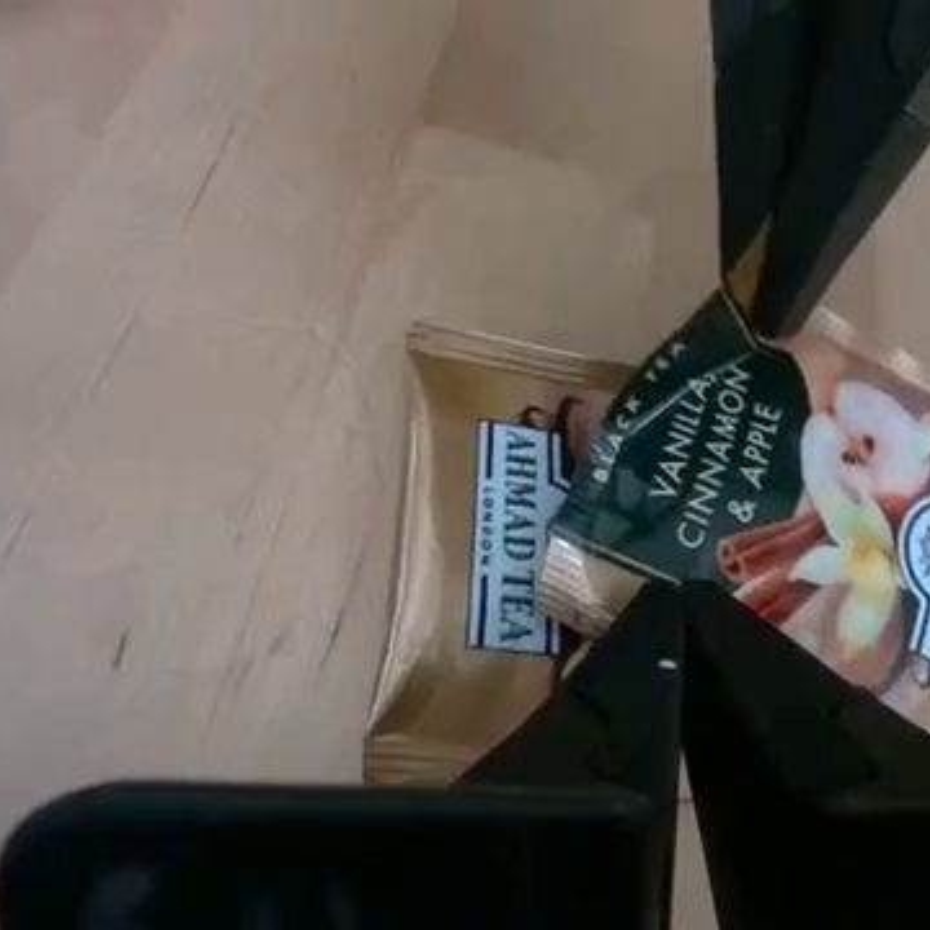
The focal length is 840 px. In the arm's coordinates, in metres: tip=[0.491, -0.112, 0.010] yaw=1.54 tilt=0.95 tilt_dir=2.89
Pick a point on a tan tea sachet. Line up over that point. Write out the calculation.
Tan tea sachet: pixel (807, 476)
Going straight down, the gripper lands at: (632, 642)
Error right in the picture ≈ 0.024 m
Error up in the picture ≈ 0.024 m
Picture right, in the arm's axes = (cos(yaw), sin(yaw)) = (cos(1.54), sin(1.54)) = (0.031, 1.000)
Picture up, in the arm's axes = (-sin(yaw), cos(yaw)) = (-1.000, 0.031)
Move = error right × picture right + error up × picture up = 0.024 × (0.031, 1.000) + 0.024 × (-1.000, 0.031) = (-0.023, 0.025) m
Goal = tip + move = (0.491, -0.112) + (-0.023, 0.025) = (0.468, -0.087) m
Length of the move = √((-0.023)² + 0.025²) = 0.034 m
Lined up already (within 0.02 m)? 0.034 ≥ 0.02, so no
